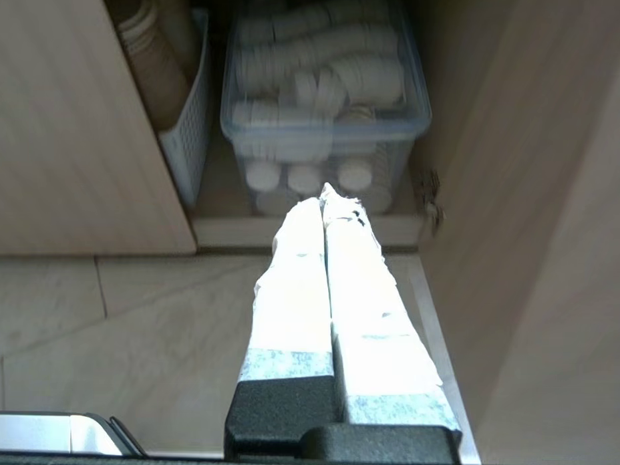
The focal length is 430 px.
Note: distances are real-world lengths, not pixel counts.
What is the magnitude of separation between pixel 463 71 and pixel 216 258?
1.780ft

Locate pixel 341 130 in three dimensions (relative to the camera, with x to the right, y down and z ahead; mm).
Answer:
(43, -143, 607)

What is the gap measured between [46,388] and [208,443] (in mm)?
296

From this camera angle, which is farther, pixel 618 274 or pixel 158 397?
pixel 158 397

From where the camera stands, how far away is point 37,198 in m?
0.642

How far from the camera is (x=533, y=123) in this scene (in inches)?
16.33

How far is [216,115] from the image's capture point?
87.0 centimetres

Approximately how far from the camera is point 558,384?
0.422m

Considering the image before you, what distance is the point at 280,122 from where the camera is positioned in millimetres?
621

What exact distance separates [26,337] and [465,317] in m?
0.744

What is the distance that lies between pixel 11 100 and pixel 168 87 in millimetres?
226

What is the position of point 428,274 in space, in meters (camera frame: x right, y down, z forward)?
(0.203, 0.072, 0.755)

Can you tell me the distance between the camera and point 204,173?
843 millimetres

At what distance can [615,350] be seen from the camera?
347 mm

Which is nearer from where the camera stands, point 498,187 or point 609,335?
point 609,335

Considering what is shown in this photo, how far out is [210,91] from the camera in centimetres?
80.8

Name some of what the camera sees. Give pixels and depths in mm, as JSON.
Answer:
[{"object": "white basket", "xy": [186, 124], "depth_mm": 682}]

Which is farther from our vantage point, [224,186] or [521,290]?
[224,186]
